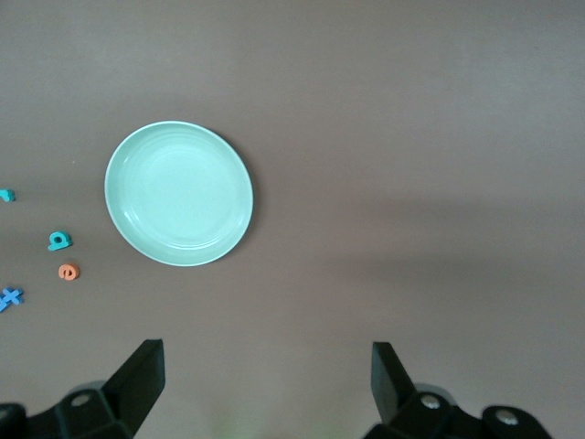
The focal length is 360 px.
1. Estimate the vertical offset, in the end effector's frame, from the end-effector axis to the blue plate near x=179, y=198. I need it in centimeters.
up: 5
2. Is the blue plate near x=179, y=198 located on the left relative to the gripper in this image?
Yes.
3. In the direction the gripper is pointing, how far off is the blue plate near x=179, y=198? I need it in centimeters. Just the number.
34
